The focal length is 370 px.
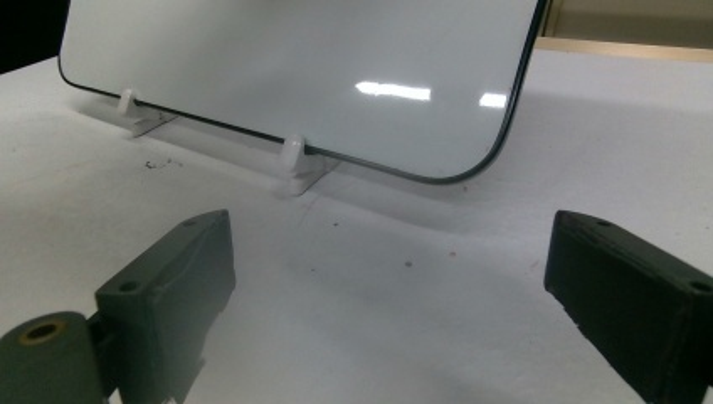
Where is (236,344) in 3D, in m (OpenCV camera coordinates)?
(-0.050, 0.059, 0.151)

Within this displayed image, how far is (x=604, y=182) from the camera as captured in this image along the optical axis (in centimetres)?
20.3

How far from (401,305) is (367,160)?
0.074 m

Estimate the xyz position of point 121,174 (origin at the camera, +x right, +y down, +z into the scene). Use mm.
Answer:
(-164, -19, 255)

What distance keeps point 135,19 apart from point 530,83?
0.319m

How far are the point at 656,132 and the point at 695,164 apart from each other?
0.035m

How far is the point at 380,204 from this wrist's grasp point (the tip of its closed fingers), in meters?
0.095

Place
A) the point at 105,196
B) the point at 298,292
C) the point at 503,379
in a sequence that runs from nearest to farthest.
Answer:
the point at 503,379 < the point at 298,292 < the point at 105,196

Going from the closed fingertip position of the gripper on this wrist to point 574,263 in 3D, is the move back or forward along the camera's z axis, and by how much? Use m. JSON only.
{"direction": "back", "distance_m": 0.026}

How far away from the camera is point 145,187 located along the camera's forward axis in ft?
0.786

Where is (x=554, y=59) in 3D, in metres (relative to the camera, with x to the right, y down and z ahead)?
(0.180, -0.129, 0.330)

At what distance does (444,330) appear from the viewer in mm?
147

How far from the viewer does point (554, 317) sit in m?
0.147

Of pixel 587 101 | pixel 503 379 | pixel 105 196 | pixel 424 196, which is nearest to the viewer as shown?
pixel 503 379

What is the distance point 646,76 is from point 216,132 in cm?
34.8

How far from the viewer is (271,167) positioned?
0.244 m

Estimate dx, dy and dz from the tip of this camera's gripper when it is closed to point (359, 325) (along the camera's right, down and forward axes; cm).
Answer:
(-0.8, 4.5, 4.0)

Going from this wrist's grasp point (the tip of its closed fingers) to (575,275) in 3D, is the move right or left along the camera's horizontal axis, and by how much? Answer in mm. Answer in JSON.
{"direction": "right", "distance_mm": 43}

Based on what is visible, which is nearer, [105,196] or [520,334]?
[520,334]

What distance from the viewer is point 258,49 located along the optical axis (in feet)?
0.732

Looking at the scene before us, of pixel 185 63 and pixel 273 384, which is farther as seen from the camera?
pixel 185 63

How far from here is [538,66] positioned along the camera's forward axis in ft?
1.059

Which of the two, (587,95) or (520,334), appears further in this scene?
(587,95)

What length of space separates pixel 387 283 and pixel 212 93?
170 mm

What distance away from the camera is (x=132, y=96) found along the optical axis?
27.8cm

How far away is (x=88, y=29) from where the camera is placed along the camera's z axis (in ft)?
1.032

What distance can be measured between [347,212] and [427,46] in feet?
0.311
